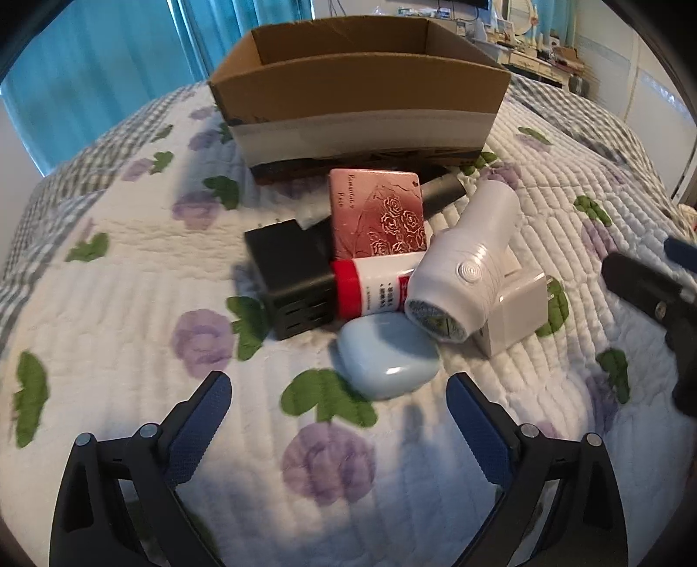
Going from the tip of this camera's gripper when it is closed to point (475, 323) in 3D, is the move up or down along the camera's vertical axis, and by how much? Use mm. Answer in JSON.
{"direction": "up", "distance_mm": 24}

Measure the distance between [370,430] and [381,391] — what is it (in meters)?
0.020

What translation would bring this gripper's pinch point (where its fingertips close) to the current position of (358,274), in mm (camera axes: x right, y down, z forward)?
(11, -47, 12)

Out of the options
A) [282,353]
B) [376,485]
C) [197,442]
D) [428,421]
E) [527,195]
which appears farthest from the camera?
[527,195]

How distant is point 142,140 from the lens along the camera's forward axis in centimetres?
23.7

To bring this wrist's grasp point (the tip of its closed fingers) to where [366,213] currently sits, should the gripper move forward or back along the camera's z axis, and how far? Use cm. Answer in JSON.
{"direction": "forward", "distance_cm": 4.0}

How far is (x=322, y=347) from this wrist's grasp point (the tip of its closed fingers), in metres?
0.022

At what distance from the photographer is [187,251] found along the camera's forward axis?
17.1cm

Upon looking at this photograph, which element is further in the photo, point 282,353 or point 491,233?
point 282,353

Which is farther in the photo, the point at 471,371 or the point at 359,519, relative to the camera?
the point at 471,371

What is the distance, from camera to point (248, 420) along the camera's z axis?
0.120m

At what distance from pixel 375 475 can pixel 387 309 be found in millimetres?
87

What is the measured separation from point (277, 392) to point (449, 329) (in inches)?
3.55

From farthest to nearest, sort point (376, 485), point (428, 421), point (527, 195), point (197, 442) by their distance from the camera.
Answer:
1. point (527, 195)
2. point (428, 421)
3. point (376, 485)
4. point (197, 442)

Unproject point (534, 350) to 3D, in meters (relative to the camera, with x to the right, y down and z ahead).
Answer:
(0.128, 0.034, 0.138)

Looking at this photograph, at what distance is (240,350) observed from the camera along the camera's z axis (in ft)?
0.471

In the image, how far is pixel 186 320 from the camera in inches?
5.76

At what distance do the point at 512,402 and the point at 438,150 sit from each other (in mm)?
198

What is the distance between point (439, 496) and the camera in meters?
0.094

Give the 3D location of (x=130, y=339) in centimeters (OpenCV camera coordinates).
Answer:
(-11.5, 2.2, 11.4)

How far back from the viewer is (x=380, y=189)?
171mm

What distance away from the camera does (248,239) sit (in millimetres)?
154

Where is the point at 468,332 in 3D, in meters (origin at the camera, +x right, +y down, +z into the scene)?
(0.058, 0.015, 0.109)

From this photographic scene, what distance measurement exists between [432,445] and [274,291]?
0.110m

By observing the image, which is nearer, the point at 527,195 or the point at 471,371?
the point at 471,371

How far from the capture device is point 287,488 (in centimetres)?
10.2

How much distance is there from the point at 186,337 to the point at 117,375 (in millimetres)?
50
